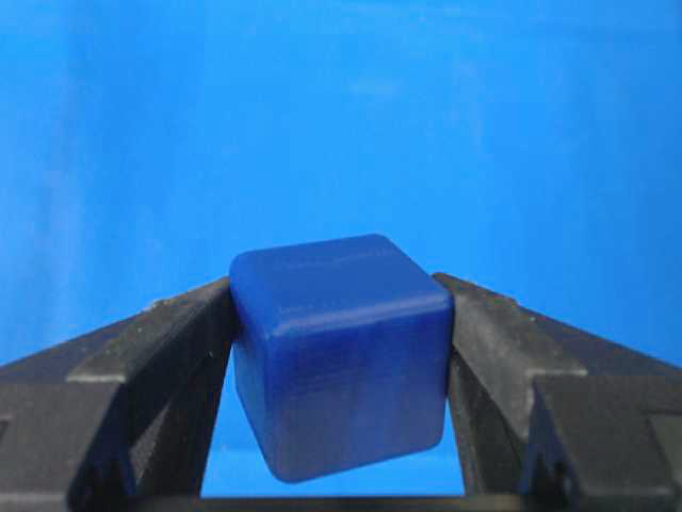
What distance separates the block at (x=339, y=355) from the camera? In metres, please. 0.125 meters
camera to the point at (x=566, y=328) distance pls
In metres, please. 0.113 meters
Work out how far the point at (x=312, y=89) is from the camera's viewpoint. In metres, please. 0.414 meters
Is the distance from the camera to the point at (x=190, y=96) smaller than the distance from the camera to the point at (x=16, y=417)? No
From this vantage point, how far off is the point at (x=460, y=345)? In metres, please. 0.126 meters
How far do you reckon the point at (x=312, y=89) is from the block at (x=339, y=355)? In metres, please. 0.314 meters
